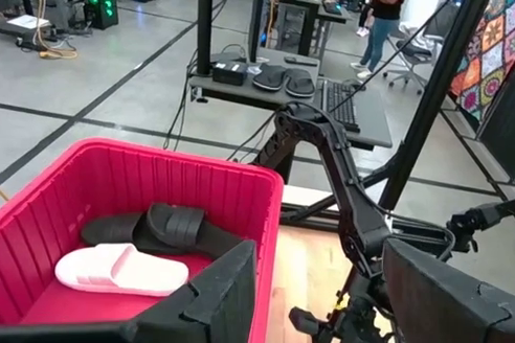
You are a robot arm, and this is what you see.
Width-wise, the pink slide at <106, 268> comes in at 0.097 m.
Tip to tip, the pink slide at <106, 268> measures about 0.252 m.
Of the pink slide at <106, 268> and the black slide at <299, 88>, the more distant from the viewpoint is the black slide.
